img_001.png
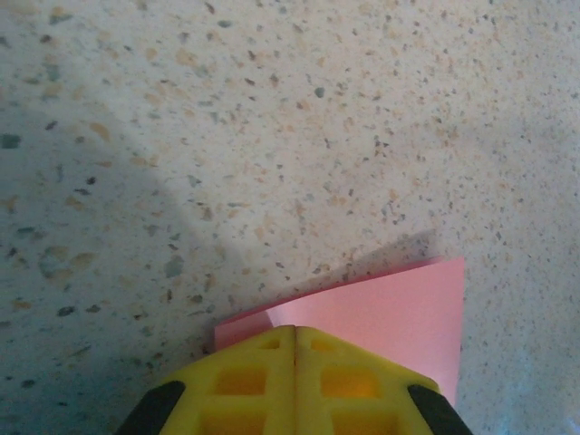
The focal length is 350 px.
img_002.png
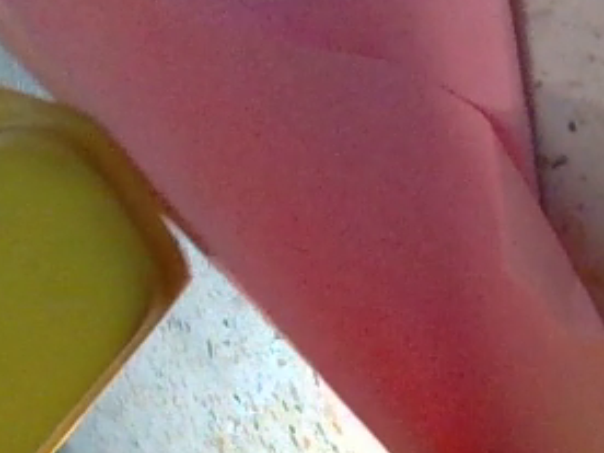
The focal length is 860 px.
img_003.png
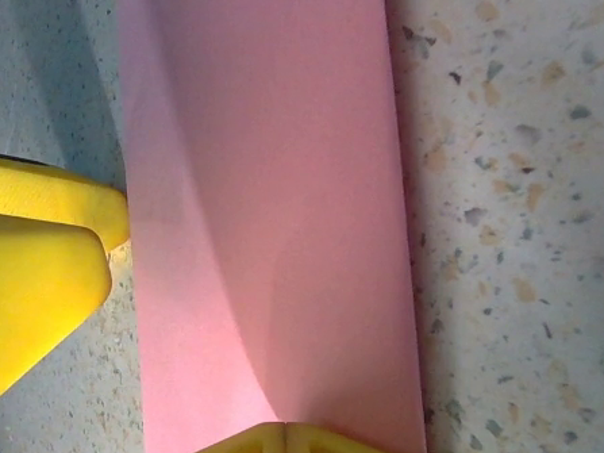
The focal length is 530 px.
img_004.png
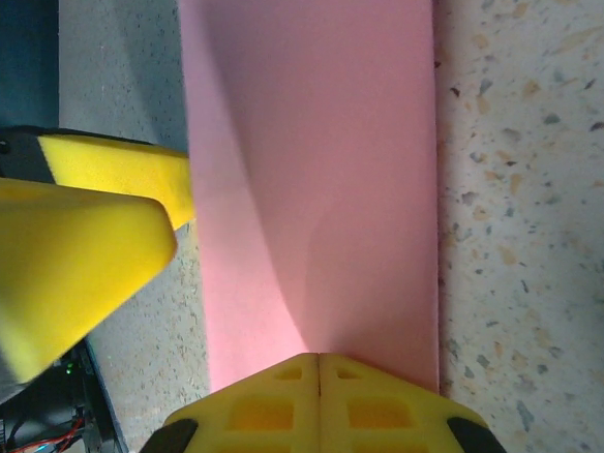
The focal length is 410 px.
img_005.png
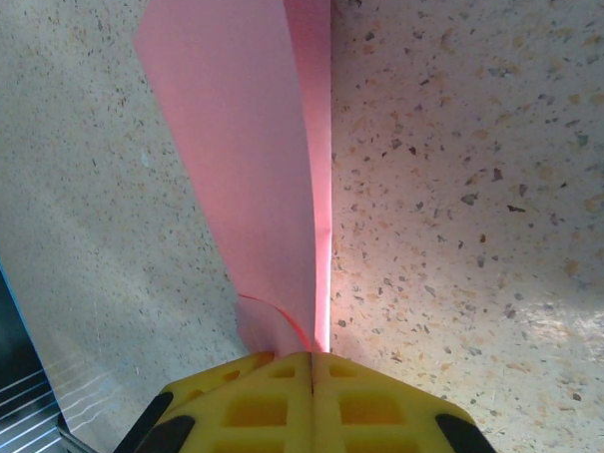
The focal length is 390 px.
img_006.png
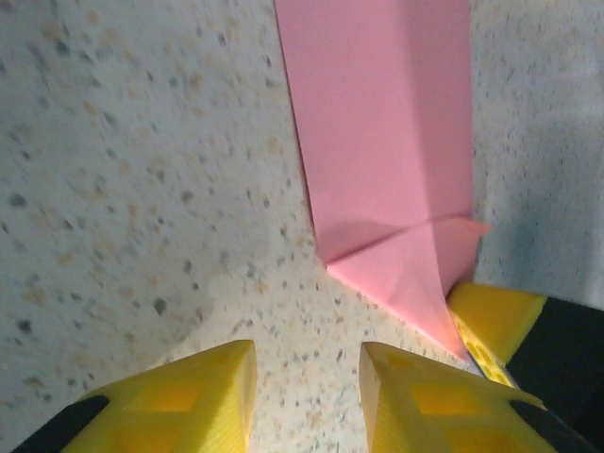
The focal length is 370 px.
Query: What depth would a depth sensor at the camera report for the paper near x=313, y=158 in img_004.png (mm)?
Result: 99 mm
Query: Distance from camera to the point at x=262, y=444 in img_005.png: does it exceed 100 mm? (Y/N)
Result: N
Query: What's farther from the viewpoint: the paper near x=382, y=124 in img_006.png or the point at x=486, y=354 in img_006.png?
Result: the point at x=486, y=354 in img_006.png
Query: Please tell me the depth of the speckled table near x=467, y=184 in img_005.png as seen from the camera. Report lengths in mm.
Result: 107 mm
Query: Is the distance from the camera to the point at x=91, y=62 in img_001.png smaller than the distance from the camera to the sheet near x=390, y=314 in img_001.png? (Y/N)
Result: Y
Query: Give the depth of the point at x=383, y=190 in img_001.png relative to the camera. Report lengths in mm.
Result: 120 mm
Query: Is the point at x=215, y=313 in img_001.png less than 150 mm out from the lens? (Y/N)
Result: Y
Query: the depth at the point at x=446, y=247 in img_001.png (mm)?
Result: 144 mm
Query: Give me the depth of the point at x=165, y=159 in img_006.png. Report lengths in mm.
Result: 90 mm
